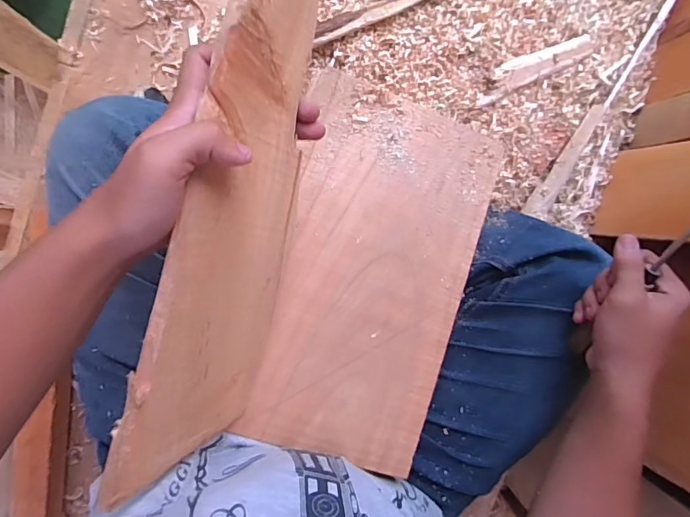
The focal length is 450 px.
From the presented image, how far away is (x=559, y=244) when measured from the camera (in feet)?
1.380

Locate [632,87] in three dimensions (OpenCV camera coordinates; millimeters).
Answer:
(379, -226, 596)

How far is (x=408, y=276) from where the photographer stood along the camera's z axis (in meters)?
0.413

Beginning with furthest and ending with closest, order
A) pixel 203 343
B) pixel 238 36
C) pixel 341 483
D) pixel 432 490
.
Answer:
pixel 432 490
pixel 341 483
pixel 203 343
pixel 238 36

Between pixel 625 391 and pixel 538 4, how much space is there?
1.612 feet

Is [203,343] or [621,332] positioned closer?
[203,343]

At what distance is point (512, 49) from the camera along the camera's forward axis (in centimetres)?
58.2

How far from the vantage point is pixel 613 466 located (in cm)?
34.8

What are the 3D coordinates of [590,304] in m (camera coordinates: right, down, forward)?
(0.207, 0.039, 0.380)

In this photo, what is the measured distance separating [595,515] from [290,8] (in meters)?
0.420

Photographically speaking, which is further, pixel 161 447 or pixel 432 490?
pixel 432 490

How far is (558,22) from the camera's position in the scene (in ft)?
1.921

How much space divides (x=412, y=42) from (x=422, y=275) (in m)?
0.327

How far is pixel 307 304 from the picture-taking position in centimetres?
39.1

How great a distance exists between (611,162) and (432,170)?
0.315m

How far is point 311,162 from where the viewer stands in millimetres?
399

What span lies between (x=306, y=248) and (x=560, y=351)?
0.808 ft

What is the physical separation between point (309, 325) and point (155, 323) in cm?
15.7

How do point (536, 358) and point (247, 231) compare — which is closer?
point (247, 231)

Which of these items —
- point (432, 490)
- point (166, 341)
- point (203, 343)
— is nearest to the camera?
point (166, 341)

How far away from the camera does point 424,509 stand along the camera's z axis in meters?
0.418

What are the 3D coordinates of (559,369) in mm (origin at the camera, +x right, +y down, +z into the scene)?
(196, 102, 411)

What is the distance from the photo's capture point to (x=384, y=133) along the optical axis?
1.358 ft
